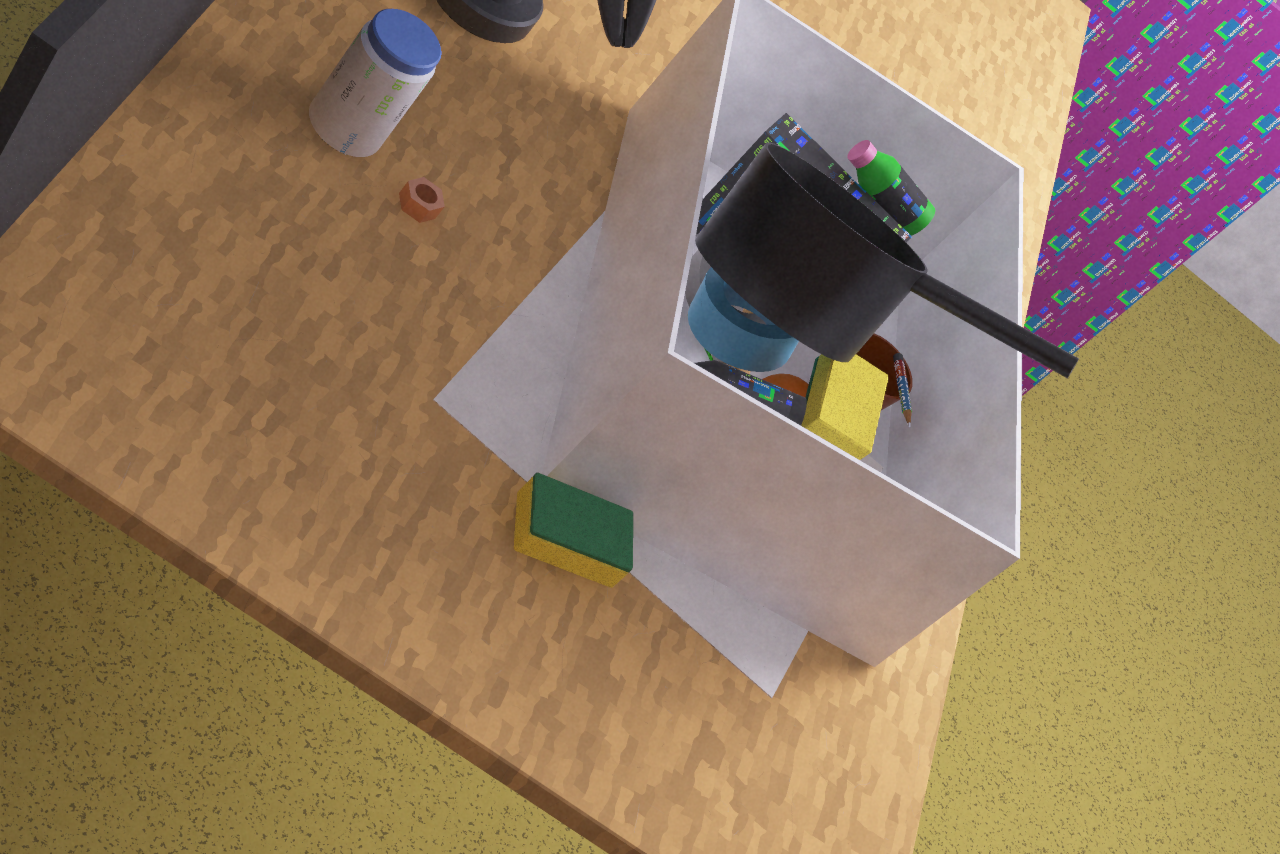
Prompt: Need depth of the bottle at (891,187) from the camera. Round it. Write numbers in words.
Response: Seven feet

Prompt: quick q: the point at (549,524) farther from cam than the pencil at (903,387)?
Response: No

Prompt: Determine whether the nut at (421,199) is positioned at a distance of less than 12 feet from the camera.
Response: Yes

Prompt: What's the distance from my viewpoint to the sponge at (845,403)? Round it. Write numbers in words.
Response: Seven feet

Prompt: Is the distance from the camera to the point at (887,8) smaller than the distance from the camera to the point at (682,321)?
Response: No

